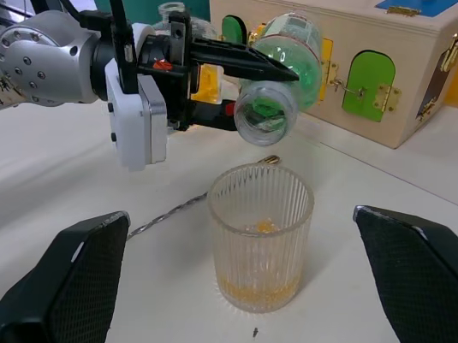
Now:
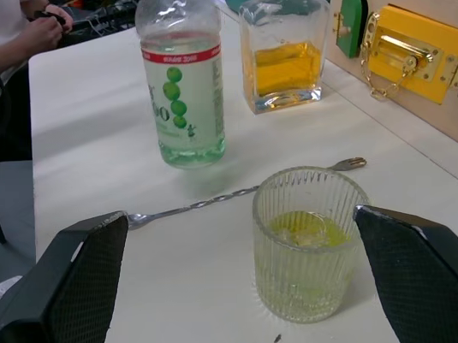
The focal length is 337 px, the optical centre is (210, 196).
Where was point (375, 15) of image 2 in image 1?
[253, 34]
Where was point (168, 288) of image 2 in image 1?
[131, 320]
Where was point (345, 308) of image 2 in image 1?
[302, 287]
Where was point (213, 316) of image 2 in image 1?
[186, 333]
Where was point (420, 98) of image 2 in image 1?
hidden
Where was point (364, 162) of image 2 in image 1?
[277, 159]
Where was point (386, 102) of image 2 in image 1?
hidden
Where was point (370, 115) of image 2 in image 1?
hidden
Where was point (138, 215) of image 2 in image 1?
hidden
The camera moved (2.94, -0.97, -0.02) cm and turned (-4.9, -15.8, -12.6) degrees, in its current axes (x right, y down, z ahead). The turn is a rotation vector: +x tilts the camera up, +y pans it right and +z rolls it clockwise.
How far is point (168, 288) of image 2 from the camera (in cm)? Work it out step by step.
Same point in image 1: (131, 320)
Lens distortion: small
Corrected for the turn = (131, 320) rotated by (4.9, 15.8, 12.6) degrees = (205, 276)
Shift in x = 205 - 168 = 37 px
Pixels from centre = 205 - 210 = -5 px
Depth = (focal length · move right - pixels from centre · move ahead) / shift = (337 · 2.94 - (-5) · (-0.02)) / 37 = (990.78 - 0.1) / 37 = 990.68 / 37 = 26.8 cm
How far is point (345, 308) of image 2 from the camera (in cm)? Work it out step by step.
Same point in image 1: (302, 287)
Lens distortion: small
Corrected for the turn = (302, 287) rotated by (4.9, 15.8, 12.6) degrees = (386, 295)
Shift in x = 386 - 345 = 41 px
Pixels from centre = 386 - 210 = 176 px
Depth = (focal length · move right - pixels from centre · move ahead) / shift = (337 · 2.94 - 176 · (-0.02)) / 41 = (990.78 - (-3.52)) / 41 = 994.3 / 41 = 24.3 cm
